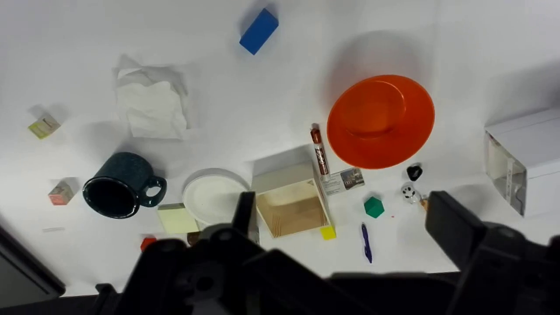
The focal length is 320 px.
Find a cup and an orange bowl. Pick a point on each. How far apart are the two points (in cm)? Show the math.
Cup: pixel (115, 196), depth ≈ 63.7 cm
Orange bowl: pixel (379, 124), depth ≈ 58.9 cm
Gap across the image ≈ 52.8 cm
Depth gap = 63.7 − 58.9 = 4.8 cm
Straight-line distance = √(gap across the image² + depth gap²) = √(52.8² + 4.8²) = 53.0 cm
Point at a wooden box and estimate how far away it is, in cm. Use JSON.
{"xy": [294, 180], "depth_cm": 61.1}
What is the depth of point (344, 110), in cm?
57.4
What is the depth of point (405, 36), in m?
0.51
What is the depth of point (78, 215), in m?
0.75
